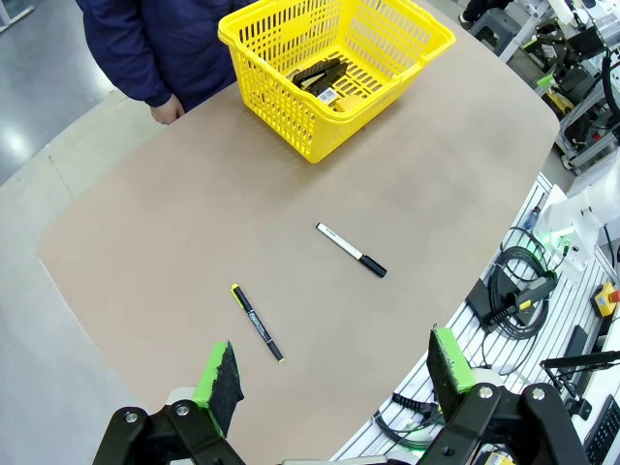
which is deeper the point at (514, 328) or the black cap at (374, 266)
Format: JSON Answer: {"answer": "point at (514, 328)"}
What's the distance to the point at (150, 202) from the camera position? I need it in inches. Format: JSON Answer: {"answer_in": 21.2}
Along the viewing direction, how far away is the point at (352, 332)? I need it in inches. Format: JSON Answer: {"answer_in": 20.8}
Work out how far the basket at (291, 117) is from the camera's viewpoint. I need it in inches. Format: JSON Answer: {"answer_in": 20.1}
Tell me if the point at (10, 242) is farther away than the point at (193, 214). Format: JSON Answer: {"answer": true}
